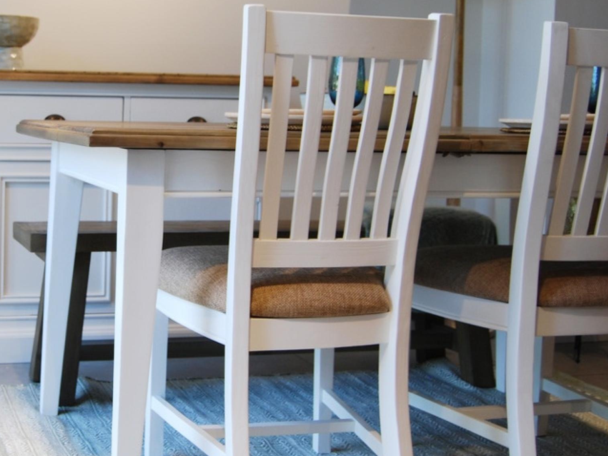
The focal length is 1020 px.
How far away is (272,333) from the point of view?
5.50 feet

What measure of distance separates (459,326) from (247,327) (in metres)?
1.35

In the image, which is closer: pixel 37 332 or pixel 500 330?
pixel 500 330

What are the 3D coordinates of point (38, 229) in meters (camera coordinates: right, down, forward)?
(-0.69, 0.00, 2.64)

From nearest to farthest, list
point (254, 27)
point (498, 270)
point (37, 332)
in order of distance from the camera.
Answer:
point (254, 27), point (498, 270), point (37, 332)

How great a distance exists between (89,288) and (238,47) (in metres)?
1.03

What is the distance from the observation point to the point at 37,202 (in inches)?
119

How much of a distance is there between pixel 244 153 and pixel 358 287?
0.32 meters

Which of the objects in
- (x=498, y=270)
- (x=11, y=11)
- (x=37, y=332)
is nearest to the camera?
(x=498, y=270)

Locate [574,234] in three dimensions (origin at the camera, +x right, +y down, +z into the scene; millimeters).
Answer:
(493, 11, 1871)

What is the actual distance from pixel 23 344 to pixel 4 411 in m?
0.54

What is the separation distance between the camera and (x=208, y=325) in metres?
1.76

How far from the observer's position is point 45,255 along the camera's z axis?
2.56 meters

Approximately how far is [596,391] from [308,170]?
5.24 feet

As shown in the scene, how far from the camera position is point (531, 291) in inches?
72.3

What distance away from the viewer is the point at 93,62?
11.2ft

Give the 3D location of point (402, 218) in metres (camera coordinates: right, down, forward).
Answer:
(0.17, -0.02, 1.74)

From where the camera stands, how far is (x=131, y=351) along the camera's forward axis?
176 cm

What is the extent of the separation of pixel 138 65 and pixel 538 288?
77.6 inches

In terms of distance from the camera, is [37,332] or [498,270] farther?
[37,332]

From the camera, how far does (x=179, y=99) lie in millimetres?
3090

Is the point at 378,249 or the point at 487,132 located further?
the point at 487,132

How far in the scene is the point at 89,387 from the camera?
273 centimetres
